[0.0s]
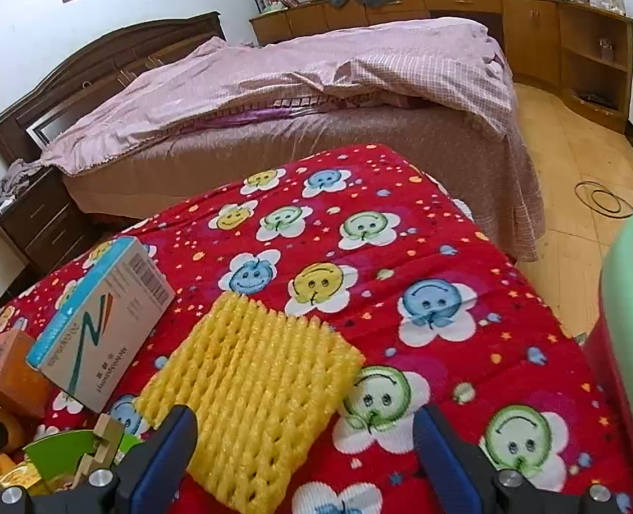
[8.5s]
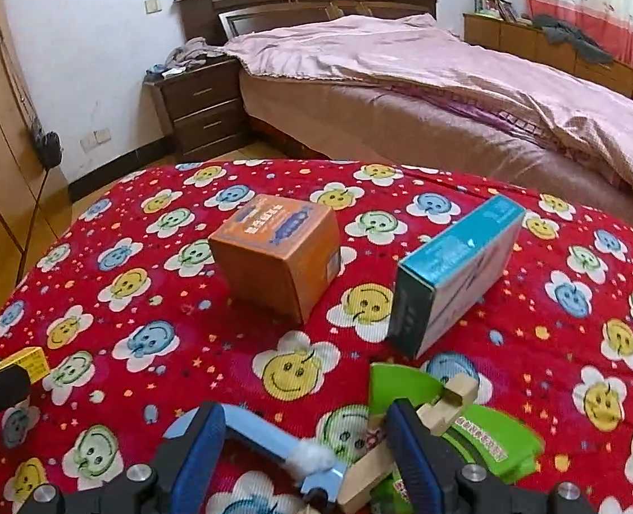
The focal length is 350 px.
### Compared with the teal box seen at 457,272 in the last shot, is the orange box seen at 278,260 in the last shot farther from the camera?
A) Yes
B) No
A

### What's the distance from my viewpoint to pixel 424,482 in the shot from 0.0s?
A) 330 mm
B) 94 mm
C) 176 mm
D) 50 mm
B

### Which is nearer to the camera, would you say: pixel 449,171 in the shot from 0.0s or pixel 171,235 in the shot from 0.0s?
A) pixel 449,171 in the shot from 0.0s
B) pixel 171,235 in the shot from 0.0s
B

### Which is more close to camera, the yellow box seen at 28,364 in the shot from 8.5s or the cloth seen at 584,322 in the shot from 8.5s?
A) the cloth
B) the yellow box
B

